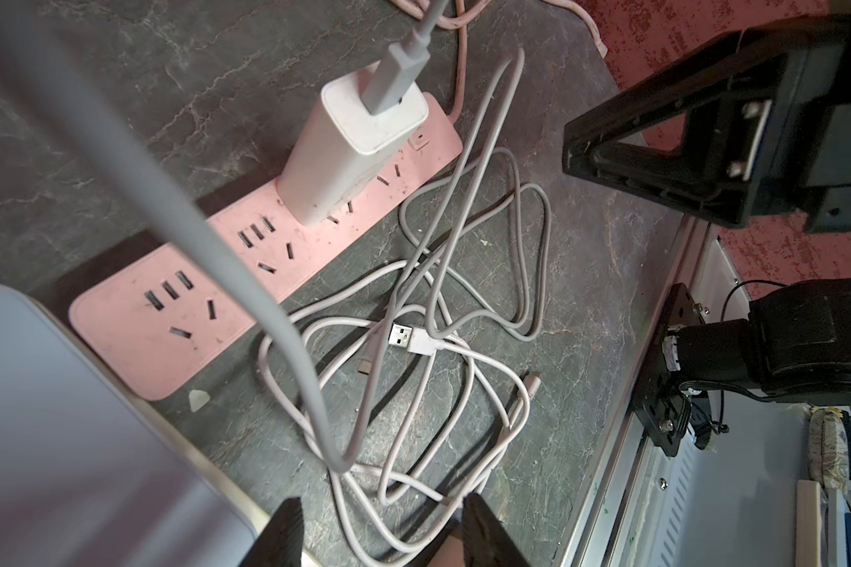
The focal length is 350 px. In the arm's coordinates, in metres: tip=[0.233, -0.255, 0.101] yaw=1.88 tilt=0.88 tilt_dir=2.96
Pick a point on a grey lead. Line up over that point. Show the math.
Grey lead: pixel (395, 81)
Where the gripper would land: (289, 471)
Error right in the image ~ -0.003 m
Error up in the image ~ 0.123 m
Image right, in the arm's axes = (cos(yaw), sin(yaw)) = (cos(1.88), sin(1.88)) = (-0.304, 0.953)
Image up, in the arm's axes = (-sin(yaw), cos(yaw)) = (-0.953, -0.304)
Move = error right * image right + error up * image up = -0.003 * (-0.304, 0.953) + 0.123 * (-0.953, -0.304) = (-0.116, -0.040) m
Target = tip + move = (0.233, -0.255) + (-0.116, -0.040) = (0.117, -0.295) m
Distance to move = sqrt((-0.116)**2 + (-0.040)**2) = 0.123 m
Already lined up (within 0.02 m)? 0.123 >= 0.02, so no
